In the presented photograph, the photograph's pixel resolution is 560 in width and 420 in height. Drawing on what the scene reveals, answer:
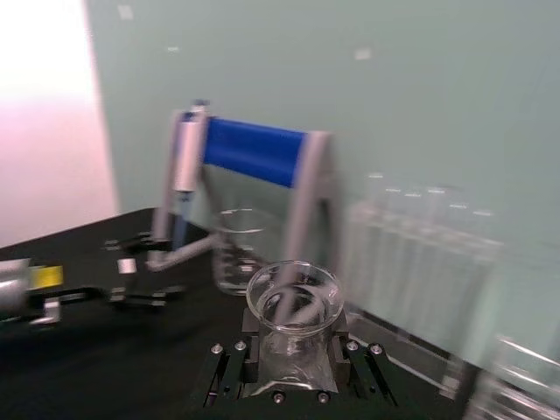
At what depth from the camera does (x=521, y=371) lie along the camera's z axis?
38.1 centimetres

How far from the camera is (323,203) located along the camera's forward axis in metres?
0.441

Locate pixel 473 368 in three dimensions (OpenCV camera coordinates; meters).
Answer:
(0.242, 0.196, 0.421)

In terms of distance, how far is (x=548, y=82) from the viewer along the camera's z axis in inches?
12.20

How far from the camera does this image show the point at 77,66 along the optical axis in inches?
33.67

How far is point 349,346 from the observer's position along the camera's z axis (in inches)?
5.59

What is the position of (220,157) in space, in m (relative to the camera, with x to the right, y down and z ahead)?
(-0.083, -0.077, 0.497)

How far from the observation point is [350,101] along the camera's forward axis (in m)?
0.449

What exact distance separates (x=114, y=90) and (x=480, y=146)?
0.862 metres

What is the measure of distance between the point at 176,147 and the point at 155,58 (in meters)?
0.310

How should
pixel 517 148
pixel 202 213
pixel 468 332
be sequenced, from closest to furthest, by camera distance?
1. pixel 517 148
2. pixel 468 332
3. pixel 202 213

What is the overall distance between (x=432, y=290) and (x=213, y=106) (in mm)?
474

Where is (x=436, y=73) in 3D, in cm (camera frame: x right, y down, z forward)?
(17.1, -14.8, 37.0)

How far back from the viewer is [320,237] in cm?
54.4

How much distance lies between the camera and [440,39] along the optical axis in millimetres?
359

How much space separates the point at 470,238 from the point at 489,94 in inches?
5.73

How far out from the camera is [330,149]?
1.310 feet

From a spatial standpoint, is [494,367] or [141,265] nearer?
[494,367]

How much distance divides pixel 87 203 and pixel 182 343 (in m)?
0.711

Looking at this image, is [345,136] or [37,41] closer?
[345,136]

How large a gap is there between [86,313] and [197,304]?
0.157m

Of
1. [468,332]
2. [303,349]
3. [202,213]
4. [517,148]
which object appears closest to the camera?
[303,349]

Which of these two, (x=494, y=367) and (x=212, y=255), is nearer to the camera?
(x=494, y=367)
